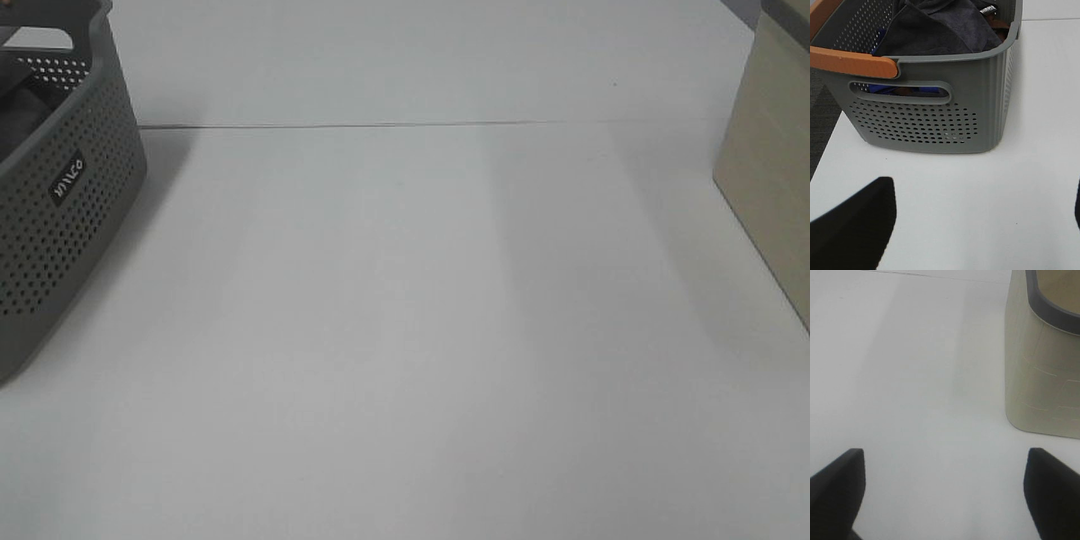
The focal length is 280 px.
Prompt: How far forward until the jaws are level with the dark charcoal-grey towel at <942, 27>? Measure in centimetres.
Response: 39 cm.

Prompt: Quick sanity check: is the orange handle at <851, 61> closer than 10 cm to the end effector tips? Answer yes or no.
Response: No.

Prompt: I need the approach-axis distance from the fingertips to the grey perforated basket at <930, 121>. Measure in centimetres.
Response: 24 cm.

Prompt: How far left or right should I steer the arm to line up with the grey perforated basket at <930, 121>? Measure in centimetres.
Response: Left 7 cm.

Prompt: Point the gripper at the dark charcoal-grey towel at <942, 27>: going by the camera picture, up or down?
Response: Up.

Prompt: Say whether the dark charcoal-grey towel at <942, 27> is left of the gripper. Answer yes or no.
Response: Yes.

